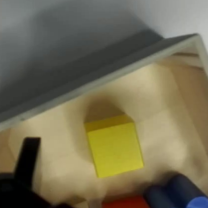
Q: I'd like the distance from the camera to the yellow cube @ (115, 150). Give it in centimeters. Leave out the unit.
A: 22
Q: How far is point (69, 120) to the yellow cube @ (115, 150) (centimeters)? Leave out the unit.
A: 4
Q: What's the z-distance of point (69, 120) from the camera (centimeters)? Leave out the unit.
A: 25
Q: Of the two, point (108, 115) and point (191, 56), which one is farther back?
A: point (108, 115)
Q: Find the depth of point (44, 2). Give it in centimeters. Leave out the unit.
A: 24
